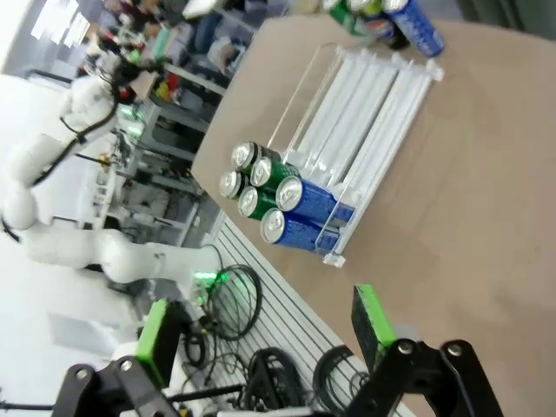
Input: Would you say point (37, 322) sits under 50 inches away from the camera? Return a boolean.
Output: false
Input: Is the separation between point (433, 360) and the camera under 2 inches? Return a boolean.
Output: false
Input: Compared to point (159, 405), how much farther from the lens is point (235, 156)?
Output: 19.4 inches
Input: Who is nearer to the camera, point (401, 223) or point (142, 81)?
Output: point (401, 223)
